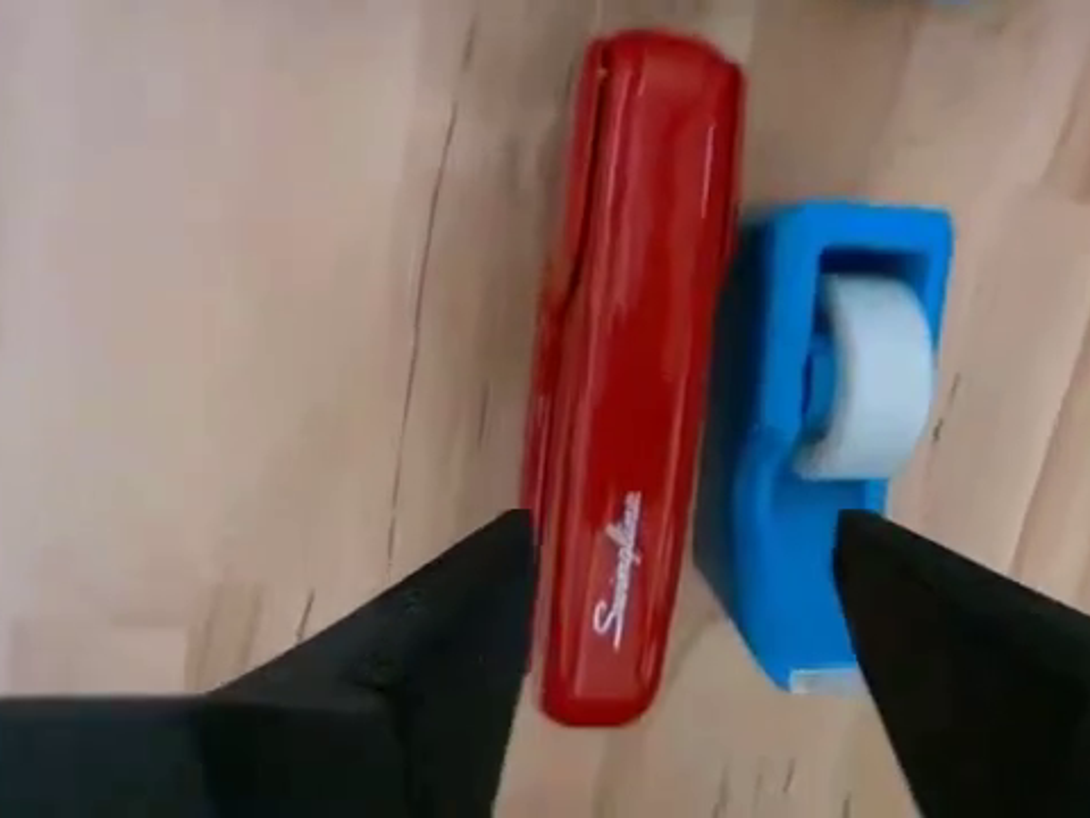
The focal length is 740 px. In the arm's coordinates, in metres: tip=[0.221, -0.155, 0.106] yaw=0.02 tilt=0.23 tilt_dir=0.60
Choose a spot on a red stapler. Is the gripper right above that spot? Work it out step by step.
Red stapler: at (630, 362)
Spot straight below the gripper: (621, 446)
Error right in the picture ≈ 0.002 m
Error up in the picture ≈ 0.019 m
Picture right, in the arm's axes = (cos(yaw), sin(yaw)) = (cos(0.02), sin(0.02)) = (1.000, 0.020)
Picture up, in the arm's axes = (-sin(yaw), cos(yaw)) = (-0.020, 1.000)
Move = error right × picture right + error up × picture up = 0.002 × (1.000, 0.020) + 0.019 × (-0.020, 1.000) = (0.002, 0.019) m
Target = tip + move = (0.221, -0.155) + (0.002, 0.019) = (0.223, -0.136) m
Length of the move = √(0.002² + 0.019²) = 0.019 m
Lined up (within 0.02 m)? 0.019 < 0.02, so yes
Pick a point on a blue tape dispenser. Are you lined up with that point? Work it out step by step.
Blue tape dispenser: at (836, 444)
Spot straight below the gripper: (621, 446)
Error right in the picture ≈ 0.051 m
Error up in the picture ≈ -0.001 m
Picture right, in the arm's axes = (cos(yaw), sin(yaw)) = (cos(0.02), sin(0.02)) = (1.000, 0.020)
Picture up, in the arm's axes = (-sin(yaw), cos(yaw)) = (-0.020, 1.000)
Move = error right × picture right + error up × picture up = 0.051 × (1.000, 0.020) + (-0.001) × (-0.020, 1.000) = (0.051, 0.000) m
Target = tip + move = (0.221, -0.155) + (0.051, 0.000) = (0.272, -0.155) m
Length of the move = √(0.051² + 0.000²) = 0.051 m
Lined up (within 0.02 m)? 0.051 ≥ 0.02, so no
